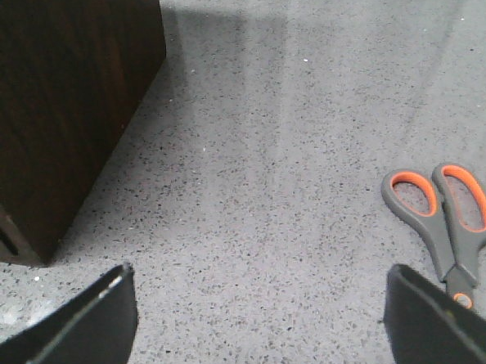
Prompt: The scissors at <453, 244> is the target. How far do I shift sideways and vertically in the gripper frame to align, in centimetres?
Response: The gripper should go 13 centimetres right and 6 centimetres down.

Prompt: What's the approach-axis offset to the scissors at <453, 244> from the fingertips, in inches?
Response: Approx. 6 inches.

